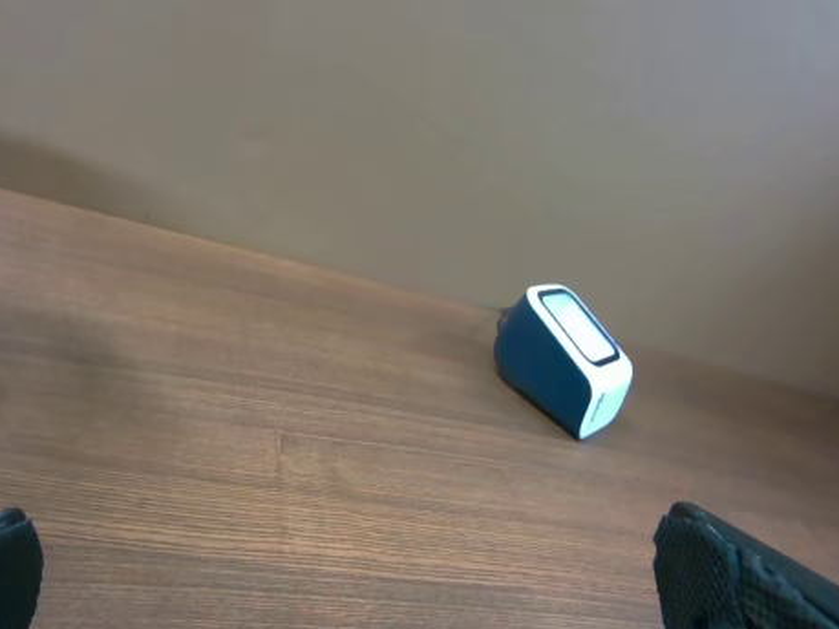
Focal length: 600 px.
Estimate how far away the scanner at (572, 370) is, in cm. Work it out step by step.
Real size ≈ 13.3 cm
Edge pixels: (509, 308), (617, 415)
Size in the image = sqrt((617 - 509)^2 + (415 - 308)^2) = 152 px
Distance = focal length * real size / size in the image = 600 * 13.3 / 152 = 52.5 cm
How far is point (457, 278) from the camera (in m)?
0.673
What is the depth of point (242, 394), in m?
0.408
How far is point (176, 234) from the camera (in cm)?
58.5
